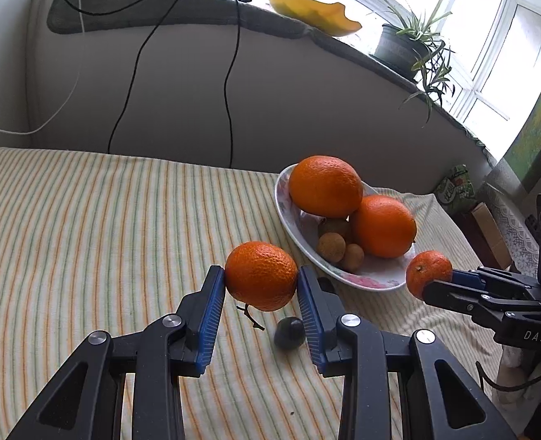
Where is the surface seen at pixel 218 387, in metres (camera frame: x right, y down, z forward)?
(-0.031, 0.105, 0.131)

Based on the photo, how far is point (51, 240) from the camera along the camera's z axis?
0.143 meters

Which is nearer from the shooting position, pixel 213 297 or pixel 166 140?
pixel 213 297

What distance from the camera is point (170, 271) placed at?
17.6cm

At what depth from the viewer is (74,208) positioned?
0.558ft

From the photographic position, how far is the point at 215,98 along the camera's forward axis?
38.0cm

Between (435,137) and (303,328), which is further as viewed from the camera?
(435,137)

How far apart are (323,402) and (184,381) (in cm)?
9.6

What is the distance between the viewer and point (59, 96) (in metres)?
0.269

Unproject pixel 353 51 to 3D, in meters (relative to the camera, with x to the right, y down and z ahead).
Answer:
(0.158, -0.307, 0.374)

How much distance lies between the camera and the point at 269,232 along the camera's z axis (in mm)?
243

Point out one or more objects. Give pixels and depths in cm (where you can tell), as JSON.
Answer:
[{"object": "striped cloth", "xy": [60, 243], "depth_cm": 14.6}, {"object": "green packet", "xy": [456, 189], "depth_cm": 70.8}, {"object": "small dark fruit", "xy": [289, 333], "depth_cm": 15.9}, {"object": "yellow dish", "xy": [314, 11], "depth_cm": 31.4}, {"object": "white flowered plate", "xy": [374, 280], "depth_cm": 21.3}, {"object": "potted plant", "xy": [411, 42]}]

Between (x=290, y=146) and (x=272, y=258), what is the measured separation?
42.7cm

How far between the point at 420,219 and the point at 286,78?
1.101 feet

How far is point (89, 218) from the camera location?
173 mm

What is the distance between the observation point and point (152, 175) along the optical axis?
0.233m

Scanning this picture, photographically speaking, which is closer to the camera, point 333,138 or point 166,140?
point 166,140

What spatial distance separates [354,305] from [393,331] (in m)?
0.051
